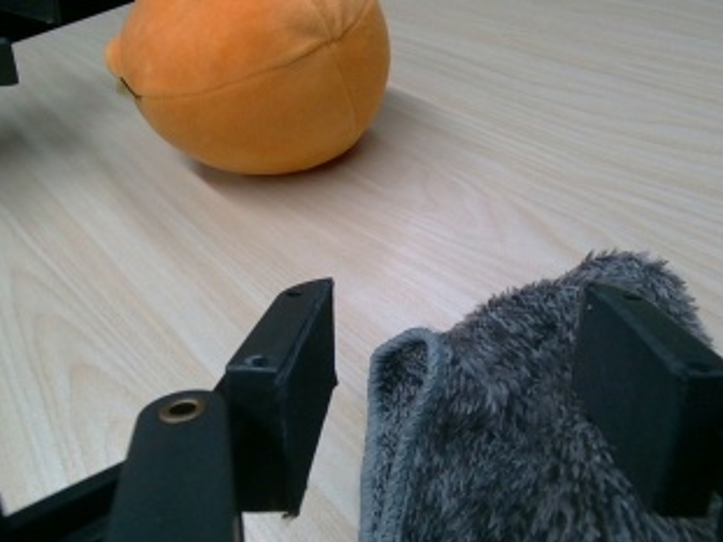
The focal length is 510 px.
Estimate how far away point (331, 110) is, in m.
0.23
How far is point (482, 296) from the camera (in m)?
0.21
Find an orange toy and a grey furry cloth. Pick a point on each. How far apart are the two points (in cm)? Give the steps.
Orange toy: pixel (252, 75), depth: about 21.2 cm
Grey furry cloth: pixel (494, 482), depth: about 13.5 cm
Difference across the image: about 16.6 cm
Depth difference = 21.2 - 13.5 = 7.7 cm
Total distance = sqrt(difference across the image^2 + depth difference^2) = sqrt(16.6^2 + 7.7^2) = 18.3 cm
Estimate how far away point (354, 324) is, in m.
0.20
